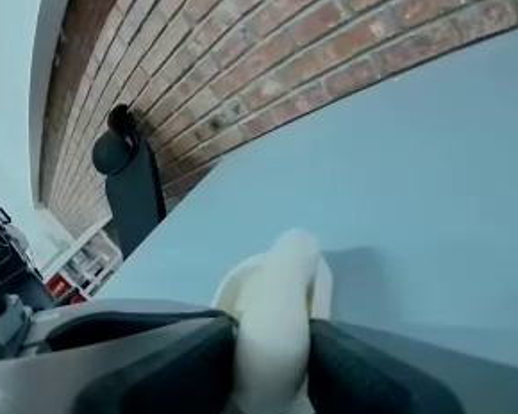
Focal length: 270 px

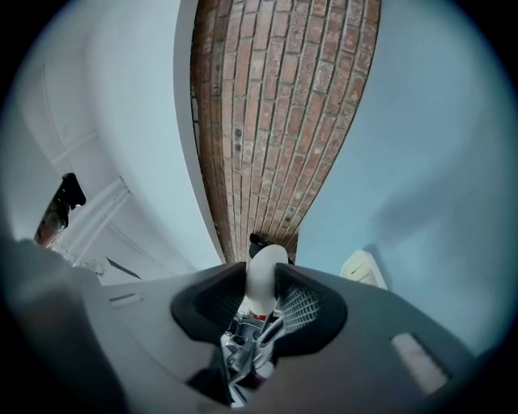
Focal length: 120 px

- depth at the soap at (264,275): 9.5 cm.
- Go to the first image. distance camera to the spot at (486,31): 27.2 cm.
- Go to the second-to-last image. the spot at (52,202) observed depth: 256.7 cm.
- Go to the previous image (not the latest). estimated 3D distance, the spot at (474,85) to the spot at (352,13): 24.4 cm.
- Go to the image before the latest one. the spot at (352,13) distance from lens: 35.9 cm.
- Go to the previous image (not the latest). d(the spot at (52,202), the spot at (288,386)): 336.5 cm.
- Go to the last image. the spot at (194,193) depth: 66.4 cm.
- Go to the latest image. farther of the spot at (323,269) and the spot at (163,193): The spot at (163,193).
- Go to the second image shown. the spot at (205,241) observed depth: 115.5 cm.
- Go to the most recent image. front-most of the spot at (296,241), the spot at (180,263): The spot at (296,241).
